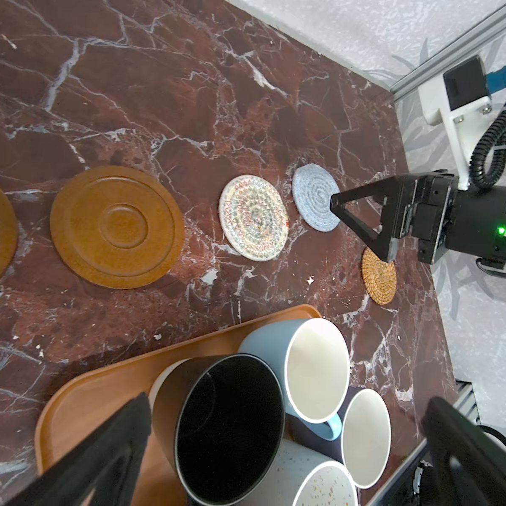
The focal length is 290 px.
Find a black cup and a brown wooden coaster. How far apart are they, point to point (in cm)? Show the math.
Black cup: at (218, 405), depth ≈ 28.2 cm
Brown wooden coaster: at (117, 220), depth ≈ 26.5 cm
Gap across the image ≈ 19.2 cm
Depth gap = 28.2 - 26.5 = 1.7 cm
Total distance = √(gap across the image² + depth gap²) = √(19.2² + 1.7²) = 19.3 cm
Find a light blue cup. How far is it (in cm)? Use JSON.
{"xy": [302, 346], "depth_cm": 31.6}
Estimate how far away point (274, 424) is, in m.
0.228
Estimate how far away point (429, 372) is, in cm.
58.7
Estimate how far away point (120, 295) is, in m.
0.262
